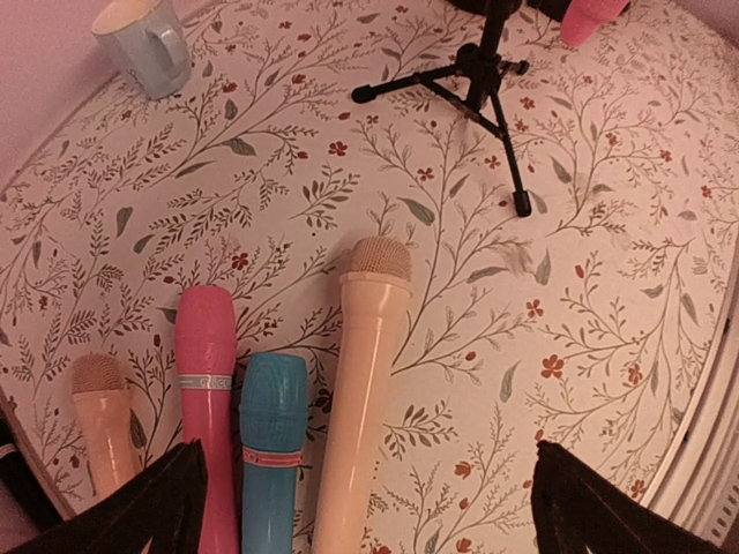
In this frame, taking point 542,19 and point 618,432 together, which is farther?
point 542,19

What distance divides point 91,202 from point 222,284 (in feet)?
0.60

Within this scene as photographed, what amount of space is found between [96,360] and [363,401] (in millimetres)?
193

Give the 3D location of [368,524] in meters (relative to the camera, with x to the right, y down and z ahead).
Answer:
(0.002, 0.171, 0.229)

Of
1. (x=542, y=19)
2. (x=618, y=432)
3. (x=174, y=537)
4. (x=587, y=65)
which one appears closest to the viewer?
(x=174, y=537)

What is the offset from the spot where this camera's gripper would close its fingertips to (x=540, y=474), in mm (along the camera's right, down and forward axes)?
(46, 2, -7)

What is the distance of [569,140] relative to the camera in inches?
13.08

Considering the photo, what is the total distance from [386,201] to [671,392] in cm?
29.1

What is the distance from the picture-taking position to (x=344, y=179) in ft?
1.05

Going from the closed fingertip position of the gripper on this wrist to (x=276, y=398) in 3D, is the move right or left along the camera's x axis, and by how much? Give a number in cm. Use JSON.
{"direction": "left", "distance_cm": 5.4}

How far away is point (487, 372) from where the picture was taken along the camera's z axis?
0.26 m

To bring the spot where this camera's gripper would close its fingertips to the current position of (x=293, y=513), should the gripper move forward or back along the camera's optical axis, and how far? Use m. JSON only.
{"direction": "forward", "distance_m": 0.123}

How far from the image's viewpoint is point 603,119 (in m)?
0.34

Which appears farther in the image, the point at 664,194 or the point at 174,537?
the point at 664,194

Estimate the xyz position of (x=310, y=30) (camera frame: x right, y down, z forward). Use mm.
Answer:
(-65, -280, 396)

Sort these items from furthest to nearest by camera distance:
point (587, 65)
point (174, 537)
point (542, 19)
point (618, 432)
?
point (542, 19), point (587, 65), point (618, 432), point (174, 537)

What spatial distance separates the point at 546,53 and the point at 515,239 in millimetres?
259

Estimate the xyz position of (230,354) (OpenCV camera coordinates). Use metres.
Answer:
(-0.089, 0.055, 0.244)

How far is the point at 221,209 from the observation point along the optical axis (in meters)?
0.32

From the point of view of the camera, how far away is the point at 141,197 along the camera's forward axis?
32.3cm

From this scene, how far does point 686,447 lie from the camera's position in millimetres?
230

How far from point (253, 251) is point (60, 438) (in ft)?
0.80

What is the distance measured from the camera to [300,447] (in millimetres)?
227

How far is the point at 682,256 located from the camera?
28.8cm

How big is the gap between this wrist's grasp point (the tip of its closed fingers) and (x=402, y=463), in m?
0.17

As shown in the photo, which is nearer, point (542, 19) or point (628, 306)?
point (628, 306)

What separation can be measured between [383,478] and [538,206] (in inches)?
9.67
